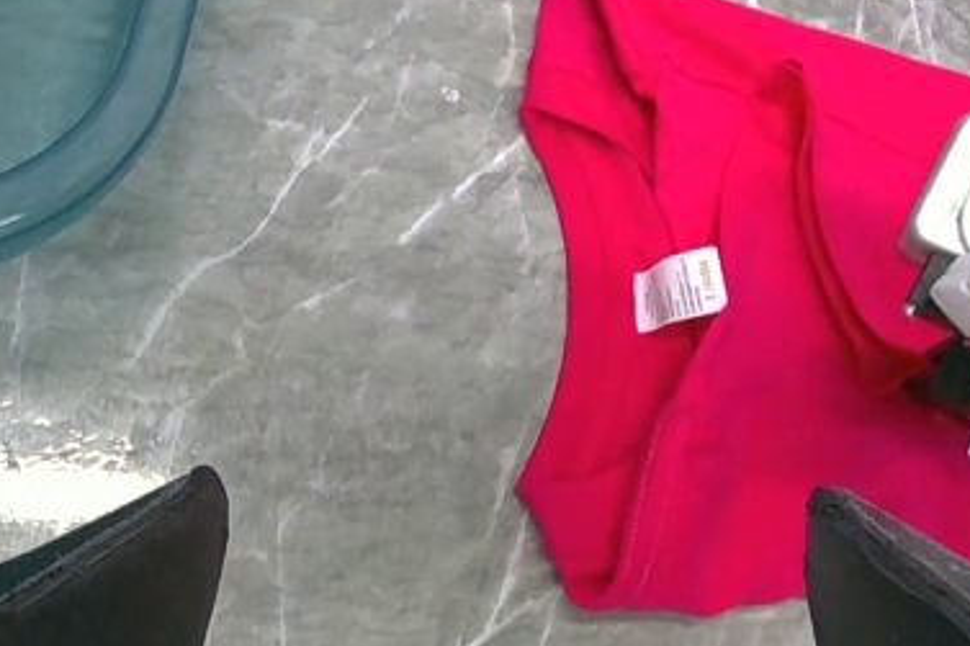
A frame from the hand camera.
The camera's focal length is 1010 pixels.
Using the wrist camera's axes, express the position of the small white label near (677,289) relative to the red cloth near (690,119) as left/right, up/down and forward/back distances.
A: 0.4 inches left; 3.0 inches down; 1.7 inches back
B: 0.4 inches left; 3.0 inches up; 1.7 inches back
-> A
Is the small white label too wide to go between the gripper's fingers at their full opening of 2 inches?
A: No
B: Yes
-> A
